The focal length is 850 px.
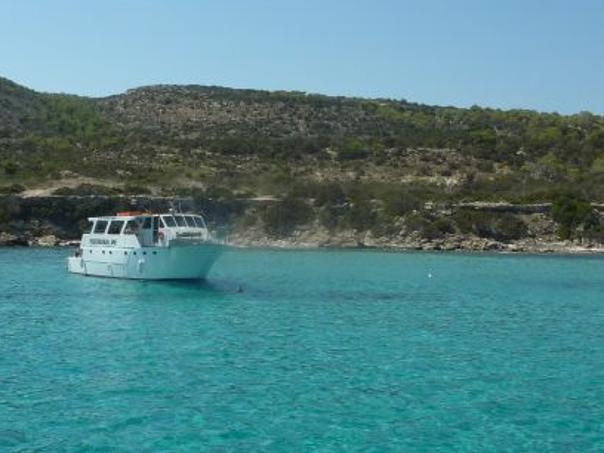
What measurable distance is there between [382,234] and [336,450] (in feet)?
165

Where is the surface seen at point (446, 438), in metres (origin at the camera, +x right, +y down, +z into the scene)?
(2.09, 3.08, 12.41)

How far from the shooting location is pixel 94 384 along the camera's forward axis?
626 inches

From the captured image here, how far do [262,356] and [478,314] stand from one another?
33.8 ft

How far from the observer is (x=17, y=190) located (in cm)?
6373

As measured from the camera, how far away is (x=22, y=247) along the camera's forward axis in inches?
2251

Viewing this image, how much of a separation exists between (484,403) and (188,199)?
4922 cm

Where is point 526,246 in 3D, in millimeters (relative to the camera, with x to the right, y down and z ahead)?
(15531, 1397, 59660)

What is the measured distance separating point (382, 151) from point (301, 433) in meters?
68.2

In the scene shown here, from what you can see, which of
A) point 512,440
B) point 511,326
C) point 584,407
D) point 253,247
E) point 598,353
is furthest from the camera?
point 253,247

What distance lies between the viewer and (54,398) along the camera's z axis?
47.9ft

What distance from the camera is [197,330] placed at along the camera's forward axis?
75.3ft

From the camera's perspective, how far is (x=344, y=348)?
20376mm

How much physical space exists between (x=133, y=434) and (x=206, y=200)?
166 ft

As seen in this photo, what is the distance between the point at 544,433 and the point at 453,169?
213 ft

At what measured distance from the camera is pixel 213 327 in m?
23.5

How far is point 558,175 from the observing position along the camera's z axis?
74.9 m

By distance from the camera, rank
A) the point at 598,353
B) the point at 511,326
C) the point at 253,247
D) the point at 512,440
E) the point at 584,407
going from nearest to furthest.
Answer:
the point at 512,440, the point at 584,407, the point at 598,353, the point at 511,326, the point at 253,247

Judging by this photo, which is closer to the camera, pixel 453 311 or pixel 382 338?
pixel 382 338

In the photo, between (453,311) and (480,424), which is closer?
(480,424)

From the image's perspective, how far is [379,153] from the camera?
7903 cm

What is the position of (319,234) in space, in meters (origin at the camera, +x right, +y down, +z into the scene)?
(1.22, 0.60, 61.65)

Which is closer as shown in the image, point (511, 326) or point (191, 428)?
point (191, 428)
